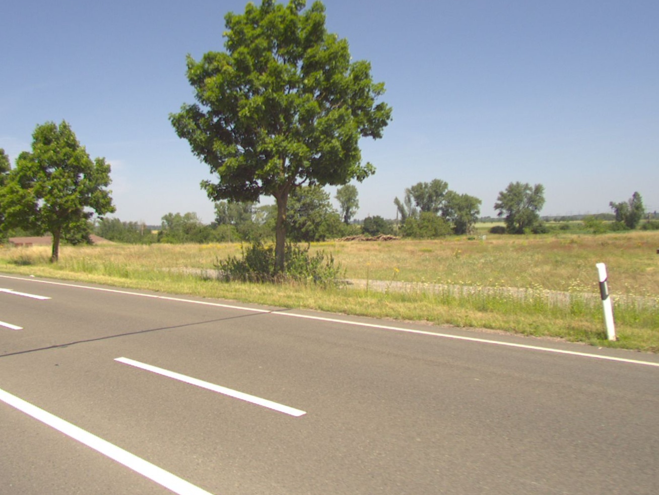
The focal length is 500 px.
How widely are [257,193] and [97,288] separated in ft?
17.9

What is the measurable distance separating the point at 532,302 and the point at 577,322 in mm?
1673

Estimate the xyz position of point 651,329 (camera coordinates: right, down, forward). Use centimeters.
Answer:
(456, 113, 778)

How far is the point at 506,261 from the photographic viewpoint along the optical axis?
1147 inches

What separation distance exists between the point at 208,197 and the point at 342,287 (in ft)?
17.2

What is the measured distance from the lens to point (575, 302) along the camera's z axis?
9698 millimetres

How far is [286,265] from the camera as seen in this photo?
48.7 feet

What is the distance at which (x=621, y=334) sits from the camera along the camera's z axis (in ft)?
24.3

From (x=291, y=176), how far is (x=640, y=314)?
29.7 ft

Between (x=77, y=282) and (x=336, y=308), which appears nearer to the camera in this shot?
(x=336, y=308)

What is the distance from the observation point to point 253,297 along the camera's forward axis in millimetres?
12007

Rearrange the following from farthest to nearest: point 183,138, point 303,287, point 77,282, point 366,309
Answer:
point 77,282 → point 183,138 → point 303,287 → point 366,309

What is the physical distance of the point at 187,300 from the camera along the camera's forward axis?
1142 cm

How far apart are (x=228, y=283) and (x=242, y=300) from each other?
3.69 m

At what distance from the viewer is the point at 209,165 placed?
14656mm

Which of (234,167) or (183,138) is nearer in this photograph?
(234,167)

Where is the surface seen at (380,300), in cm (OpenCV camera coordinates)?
(104, 109, 1093)

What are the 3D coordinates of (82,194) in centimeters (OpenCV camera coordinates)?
(-1226, -254, 2378)

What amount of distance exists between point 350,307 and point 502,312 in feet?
9.27

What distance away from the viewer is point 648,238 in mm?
41320

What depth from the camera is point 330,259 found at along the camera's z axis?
50.8 feet

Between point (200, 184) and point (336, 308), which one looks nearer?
point (336, 308)

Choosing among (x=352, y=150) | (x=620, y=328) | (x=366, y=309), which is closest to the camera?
(x=620, y=328)
